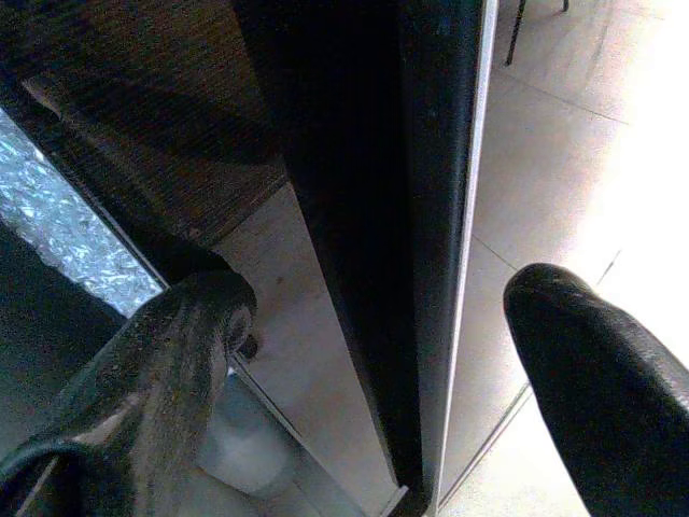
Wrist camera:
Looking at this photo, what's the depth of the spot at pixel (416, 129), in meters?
Approx. 0.081 meters
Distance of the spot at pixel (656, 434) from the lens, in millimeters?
Approx. 61 millimeters
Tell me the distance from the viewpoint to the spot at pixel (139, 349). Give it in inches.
Approx. 2.5 inches
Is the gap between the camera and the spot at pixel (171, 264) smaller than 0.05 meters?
Nope
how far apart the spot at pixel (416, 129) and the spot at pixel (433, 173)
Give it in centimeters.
Approx. 1.0 centimeters
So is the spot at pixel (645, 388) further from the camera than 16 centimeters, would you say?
Nope
